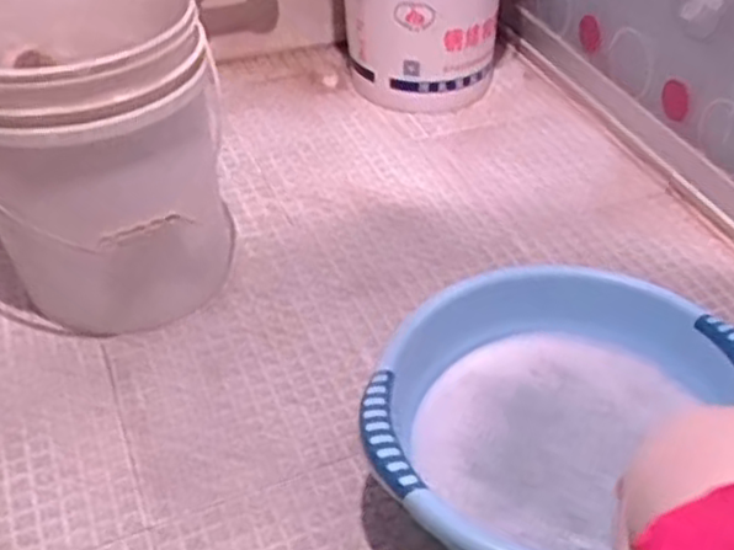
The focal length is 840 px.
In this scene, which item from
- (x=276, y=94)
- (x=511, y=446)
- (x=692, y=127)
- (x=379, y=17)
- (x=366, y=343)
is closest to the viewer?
(x=511, y=446)

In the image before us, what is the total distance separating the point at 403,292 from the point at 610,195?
378mm

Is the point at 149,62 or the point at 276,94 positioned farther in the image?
the point at 276,94

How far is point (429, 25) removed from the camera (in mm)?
1412

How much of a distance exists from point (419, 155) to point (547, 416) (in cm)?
63.6

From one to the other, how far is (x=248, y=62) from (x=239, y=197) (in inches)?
16.04

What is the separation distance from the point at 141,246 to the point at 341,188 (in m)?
0.402

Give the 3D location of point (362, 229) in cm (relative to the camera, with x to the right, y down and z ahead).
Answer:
(-0.3, -6.7, 127.3)

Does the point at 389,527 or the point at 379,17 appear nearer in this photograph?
the point at 389,527

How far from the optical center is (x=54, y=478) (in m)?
0.964

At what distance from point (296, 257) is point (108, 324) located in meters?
0.265

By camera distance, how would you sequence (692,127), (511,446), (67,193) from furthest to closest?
(692,127), (67,193), (511,446)

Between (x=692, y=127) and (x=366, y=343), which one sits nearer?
(x=366, y=343)

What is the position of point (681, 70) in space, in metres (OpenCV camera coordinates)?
(0.475, -0.310, 1.234)

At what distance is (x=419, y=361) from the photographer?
0.955m

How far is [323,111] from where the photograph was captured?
1.541 metres

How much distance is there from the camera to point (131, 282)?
1065 mm

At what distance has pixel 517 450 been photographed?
86.2 cm

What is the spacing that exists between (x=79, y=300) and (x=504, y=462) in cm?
57.5

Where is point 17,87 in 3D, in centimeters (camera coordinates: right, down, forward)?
(-34.5, -18.6, 92.5)

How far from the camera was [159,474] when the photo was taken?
963 mm

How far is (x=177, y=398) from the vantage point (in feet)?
3.411

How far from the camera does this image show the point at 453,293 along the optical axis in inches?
37.11
